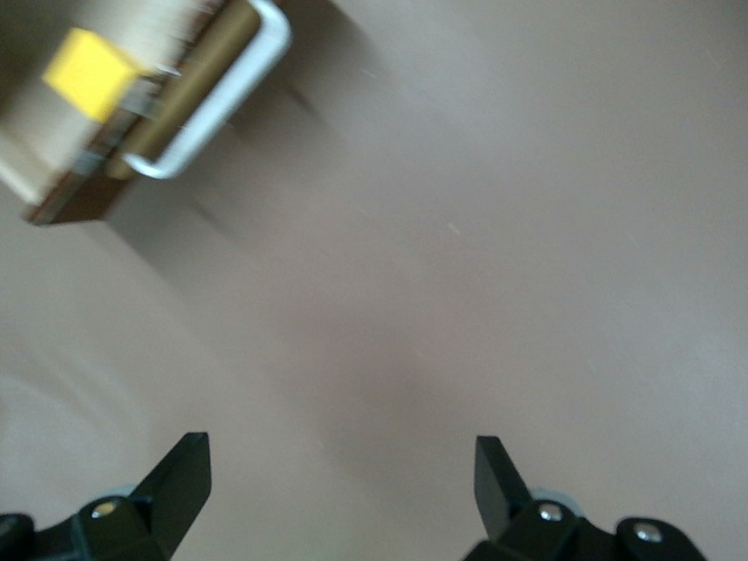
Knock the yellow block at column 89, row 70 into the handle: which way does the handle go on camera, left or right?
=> Right
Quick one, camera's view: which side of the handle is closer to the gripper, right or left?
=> Right
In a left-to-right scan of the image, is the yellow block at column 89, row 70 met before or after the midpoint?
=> Before
